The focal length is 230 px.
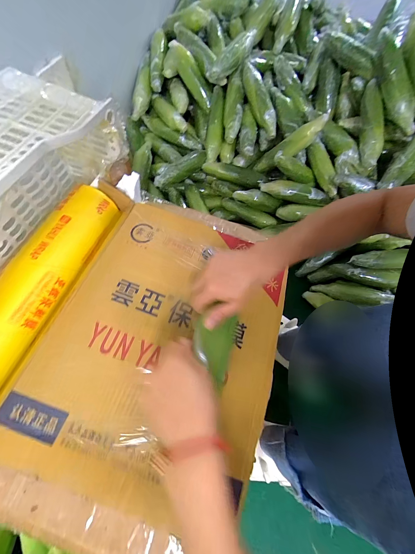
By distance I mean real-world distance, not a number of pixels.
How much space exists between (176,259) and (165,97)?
2.272 ft

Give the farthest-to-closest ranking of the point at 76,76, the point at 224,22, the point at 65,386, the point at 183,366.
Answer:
the point at 224,22
the point at 76,76
the point at 65,386
the point at 183,366

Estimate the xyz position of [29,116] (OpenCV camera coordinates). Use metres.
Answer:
(-0.252, -0.227, 0.319)

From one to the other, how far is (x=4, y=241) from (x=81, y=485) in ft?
1.27

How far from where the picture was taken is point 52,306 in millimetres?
374

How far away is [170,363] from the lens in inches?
9.50

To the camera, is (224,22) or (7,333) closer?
(7,333)

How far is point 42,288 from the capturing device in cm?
36.3

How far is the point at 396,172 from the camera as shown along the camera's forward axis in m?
0.58

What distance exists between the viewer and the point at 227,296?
304mm

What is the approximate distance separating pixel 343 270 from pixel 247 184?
1.344ft

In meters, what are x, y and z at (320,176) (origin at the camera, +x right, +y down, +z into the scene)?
(0.358, -0.317, 0.712)

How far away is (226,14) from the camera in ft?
2.54

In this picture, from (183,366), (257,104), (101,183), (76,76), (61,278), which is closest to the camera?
(183,366)

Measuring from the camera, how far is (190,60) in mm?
714

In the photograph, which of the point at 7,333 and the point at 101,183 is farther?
the point at 101,183

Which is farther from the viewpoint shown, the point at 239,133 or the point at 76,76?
the point at 239,133

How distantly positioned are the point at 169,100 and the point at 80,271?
0.69m

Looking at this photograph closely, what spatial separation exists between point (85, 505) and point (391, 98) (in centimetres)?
100.1

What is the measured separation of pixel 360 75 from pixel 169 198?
64.0cm

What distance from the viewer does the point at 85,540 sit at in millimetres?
247

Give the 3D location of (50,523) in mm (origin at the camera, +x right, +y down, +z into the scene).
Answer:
(-173, 273, 250)

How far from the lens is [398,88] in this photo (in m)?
0.57
